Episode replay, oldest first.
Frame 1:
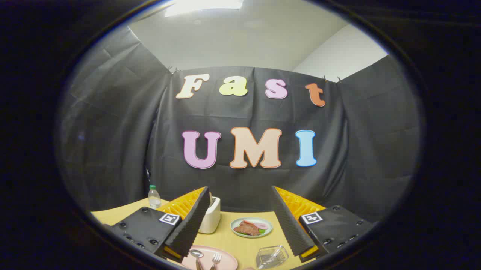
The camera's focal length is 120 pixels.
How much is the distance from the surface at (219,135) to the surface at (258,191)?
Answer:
approximately 20.3 in
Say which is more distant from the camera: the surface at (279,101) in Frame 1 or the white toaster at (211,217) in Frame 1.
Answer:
the surface at (279,101) in Frame 1
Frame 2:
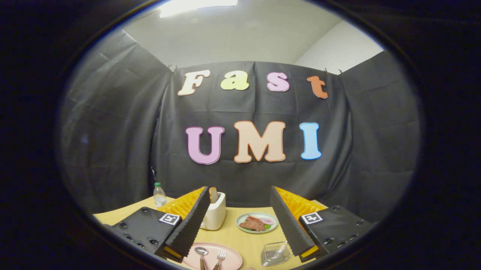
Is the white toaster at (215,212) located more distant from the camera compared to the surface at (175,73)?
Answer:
nope
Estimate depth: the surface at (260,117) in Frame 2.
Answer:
approximately 33.0 in
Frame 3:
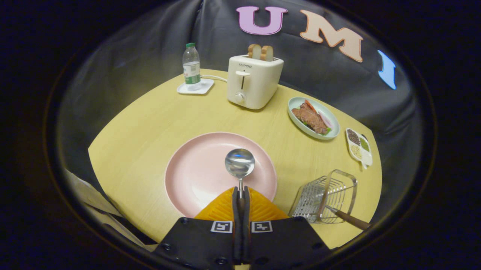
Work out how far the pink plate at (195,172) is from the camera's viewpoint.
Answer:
approximately 8.7 in
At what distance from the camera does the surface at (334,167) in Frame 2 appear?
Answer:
approximately 28.5 in
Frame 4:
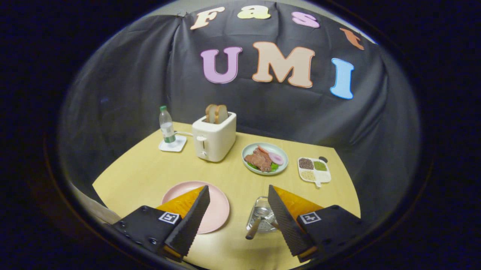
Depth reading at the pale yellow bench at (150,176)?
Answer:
approximately 14.4 in
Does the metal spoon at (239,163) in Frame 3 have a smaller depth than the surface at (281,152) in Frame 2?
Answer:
yep
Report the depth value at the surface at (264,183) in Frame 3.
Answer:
approximately 8.4 in
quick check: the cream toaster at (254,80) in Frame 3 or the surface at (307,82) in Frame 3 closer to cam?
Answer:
the cream toaster at (254,80) in Frame 3
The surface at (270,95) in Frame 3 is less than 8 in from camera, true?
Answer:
nope
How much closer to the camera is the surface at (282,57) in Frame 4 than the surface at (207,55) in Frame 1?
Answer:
44.3 in
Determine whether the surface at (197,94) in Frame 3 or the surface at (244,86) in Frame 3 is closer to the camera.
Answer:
the surface at (244,86) in Frame 3
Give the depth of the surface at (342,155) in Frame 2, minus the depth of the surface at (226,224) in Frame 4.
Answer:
18.2 in
